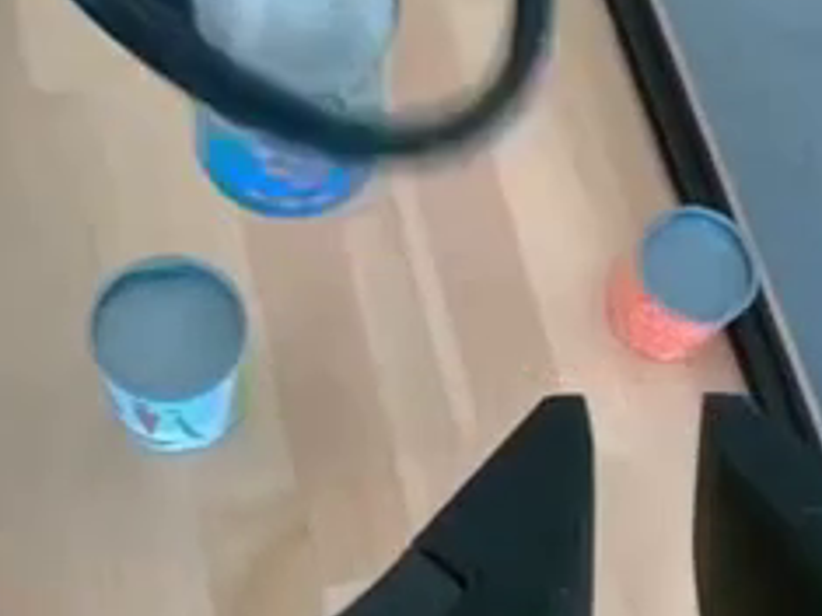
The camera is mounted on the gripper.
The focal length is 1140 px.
Prompt: If the arm picks up the blue can at x=285, y=33 and sets it down on the orange can at x=690, y=285, is its sideways motion in the image rightward?
Response: Yes

Prompt: Working up from the photo's lower edge, would the blue can at x=285, y=33 be met sooner than the orange can at x=690, y=285?
Response: No

Prompt: Which would a vertical shutter slit moving right-to-left across the frame expose last, the blue can at x=285, y=33 or the orange can at x=690, y=285?
Response: The blue can

Prompt: Suppose a depth sensor's output is colored so far things are bright and near things are dark. Which of the orange can at x=690, y=285 or the blue can at x=285, y=33 shows up darker?
Response: The blue can

Prompt: Which half of a non-mirrored copy of this photo contains the grey-topped can at x=173, y=351, left or right?
Response: Left

Prompt: Which would a tape measure from the camera show a smaller reading for, the blue can at x=285, y=33 or the orange can at x=690, y=285?
Response: The blue can

